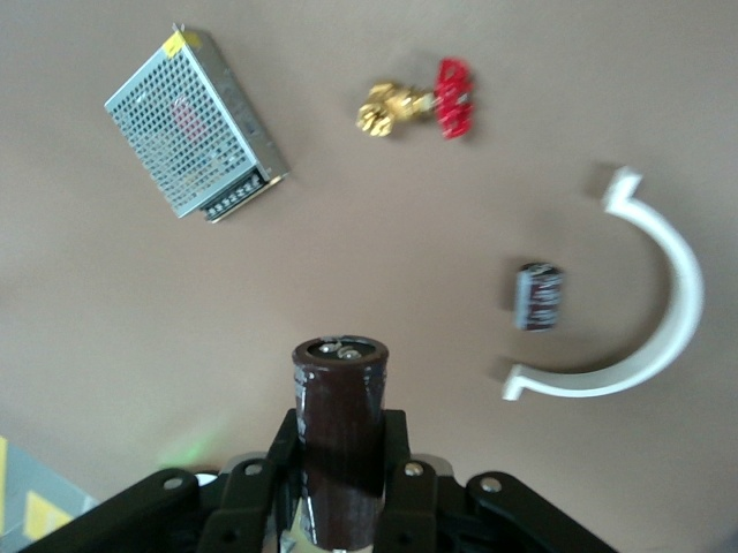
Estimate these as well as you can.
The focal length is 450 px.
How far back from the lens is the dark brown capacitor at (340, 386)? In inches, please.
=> 5.2
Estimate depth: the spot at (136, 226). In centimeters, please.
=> 45.4
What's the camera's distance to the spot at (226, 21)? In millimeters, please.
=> 347
